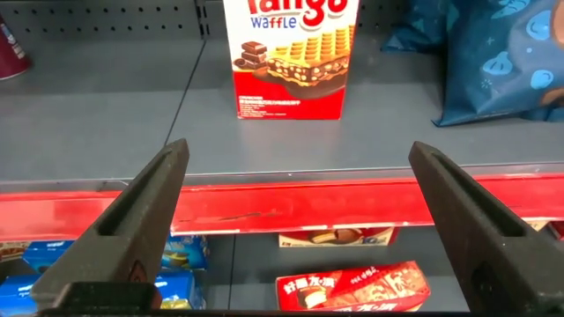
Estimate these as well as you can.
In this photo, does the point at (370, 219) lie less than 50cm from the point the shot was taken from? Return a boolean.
true

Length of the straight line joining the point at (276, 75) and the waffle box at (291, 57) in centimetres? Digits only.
2.0

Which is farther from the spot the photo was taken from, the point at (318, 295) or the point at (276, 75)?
point at (318, 295)

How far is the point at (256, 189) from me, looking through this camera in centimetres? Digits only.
22.1

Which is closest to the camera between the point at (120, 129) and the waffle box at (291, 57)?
waffle box at (291, 57)

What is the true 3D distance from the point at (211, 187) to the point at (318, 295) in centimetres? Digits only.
32.9

